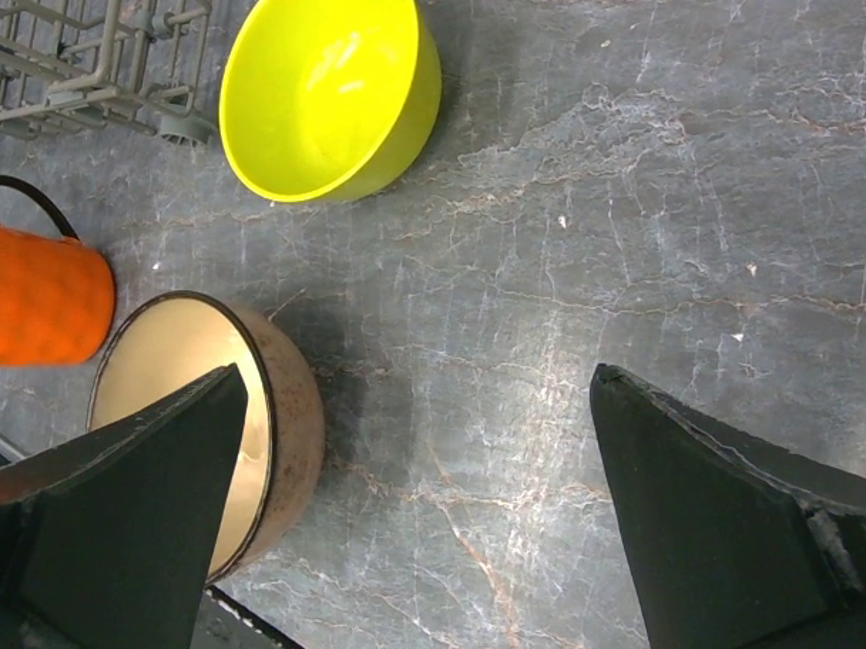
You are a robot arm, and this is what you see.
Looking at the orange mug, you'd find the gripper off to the right in this shot.
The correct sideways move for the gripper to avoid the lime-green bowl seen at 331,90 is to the right.
